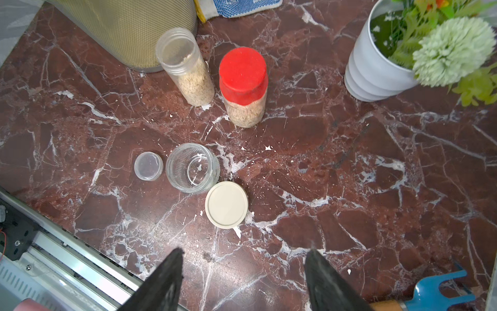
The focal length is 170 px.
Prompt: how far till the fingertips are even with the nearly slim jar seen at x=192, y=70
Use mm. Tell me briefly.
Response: Approx. 240 mm.

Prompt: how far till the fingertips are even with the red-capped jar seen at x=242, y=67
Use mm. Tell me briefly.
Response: Approx. 200 mm.

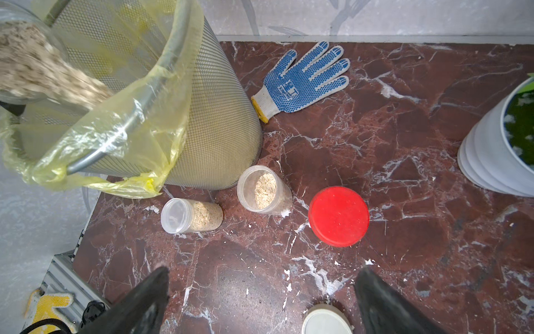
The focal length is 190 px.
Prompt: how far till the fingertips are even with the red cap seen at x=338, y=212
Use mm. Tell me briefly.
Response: Approx. 115 mm.

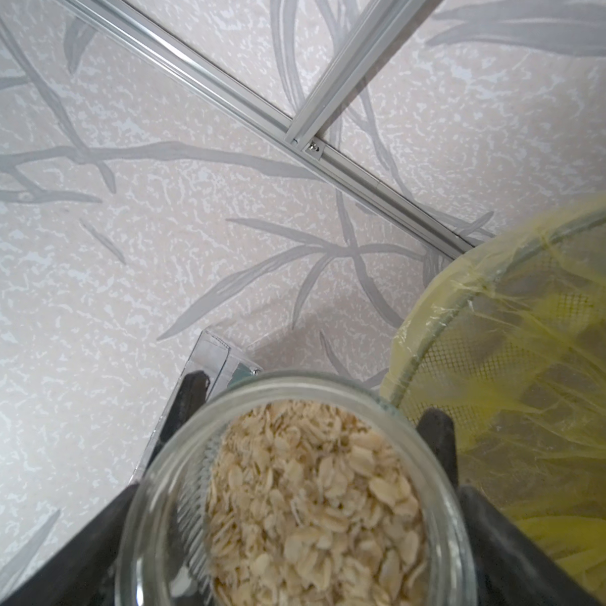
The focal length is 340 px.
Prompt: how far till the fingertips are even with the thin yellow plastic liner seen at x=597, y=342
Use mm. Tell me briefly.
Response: Approx. 121 mm.

